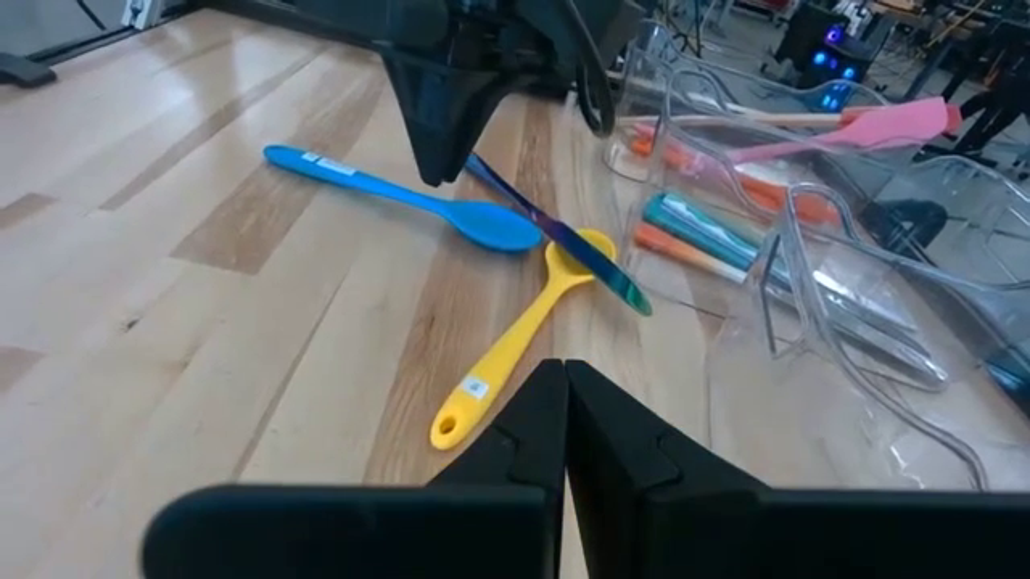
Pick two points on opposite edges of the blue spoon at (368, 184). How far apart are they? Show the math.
Physical size ≈ 20.0 cm
Edges: (264, 150), (540, 242)
Apparent size = √((540 − 264)² + (242 − 150)²) = 291 px
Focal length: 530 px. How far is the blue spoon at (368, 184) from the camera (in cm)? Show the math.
Distance = focal length × physical size ÷ apparent size = 530 × 20.0 ÷ 291 = 36.4 cm
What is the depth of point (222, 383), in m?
0.225
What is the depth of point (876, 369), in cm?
34.6
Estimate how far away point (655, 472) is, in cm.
6.2
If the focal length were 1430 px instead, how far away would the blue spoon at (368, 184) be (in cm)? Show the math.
Distance = focal length × physical size ÷ apparent size = 1430 × 20.0 ÷ 291 = 98.3 cm
